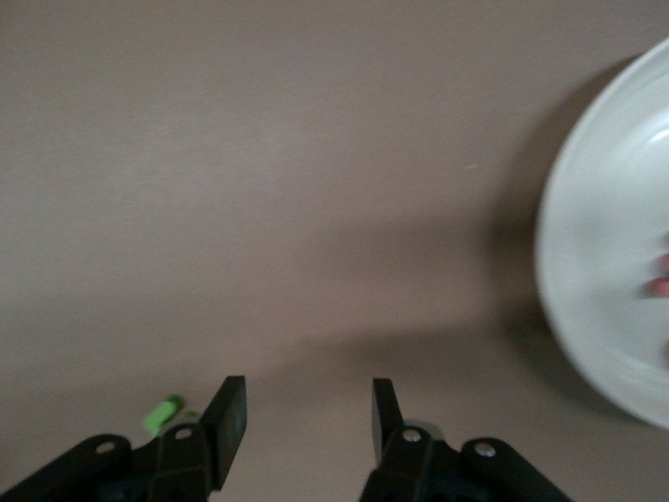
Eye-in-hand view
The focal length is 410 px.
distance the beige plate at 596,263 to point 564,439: 10.3 centimetres
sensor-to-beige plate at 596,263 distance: 20.4 centimetres
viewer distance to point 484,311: 21.8 centimetres
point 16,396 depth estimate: 25.1 centimetres
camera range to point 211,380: 23.8 centimetres
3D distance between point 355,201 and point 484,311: 9.1 centimetres
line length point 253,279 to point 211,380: 6.7 centimetres
